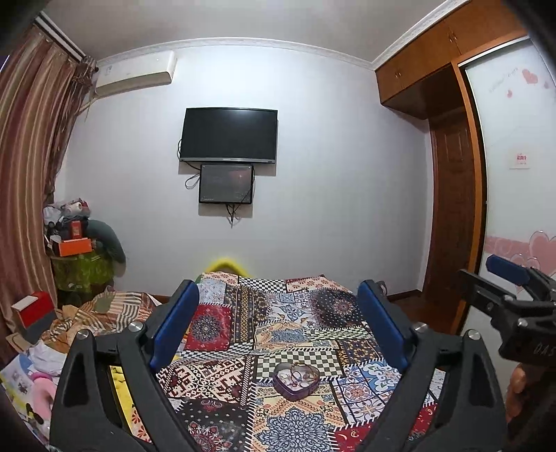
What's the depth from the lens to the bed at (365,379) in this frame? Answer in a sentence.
The estimated depth of the bed at (365,379) from the camera is 0.369m.
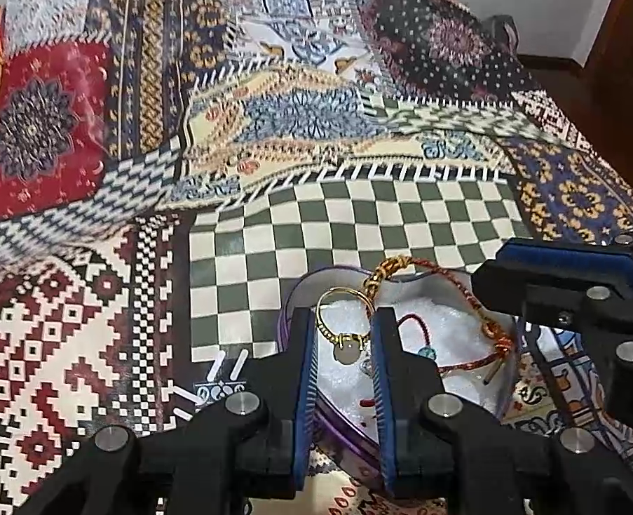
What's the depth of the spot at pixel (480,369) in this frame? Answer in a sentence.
The estimated depth of the spot at pixel (480,369) from the camera is 0.167m.
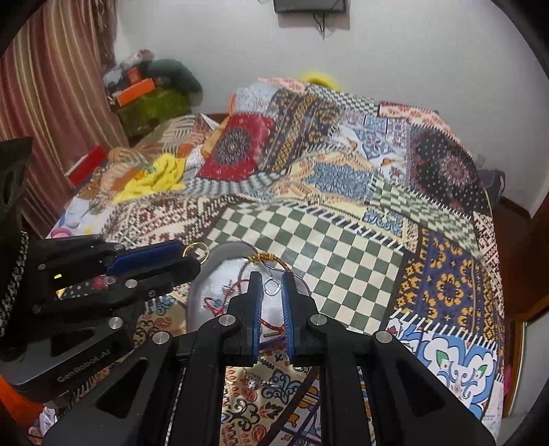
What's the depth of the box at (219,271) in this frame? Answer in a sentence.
The estimated depth of the box at (219,271) from the camera is 0.185m.
